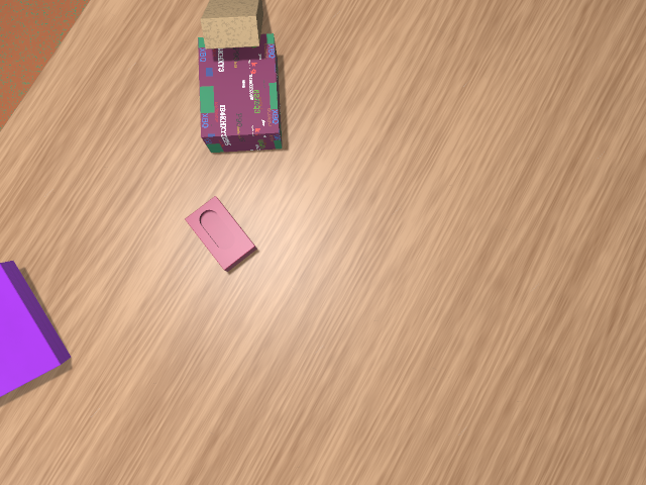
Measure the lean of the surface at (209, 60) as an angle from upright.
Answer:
approximately 90°
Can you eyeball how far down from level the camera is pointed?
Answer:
approximately 82°
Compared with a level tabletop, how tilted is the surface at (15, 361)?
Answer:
approximately 13°
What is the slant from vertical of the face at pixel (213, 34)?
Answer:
approximately 44°
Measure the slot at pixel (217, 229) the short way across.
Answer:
approximately 2 centimetres
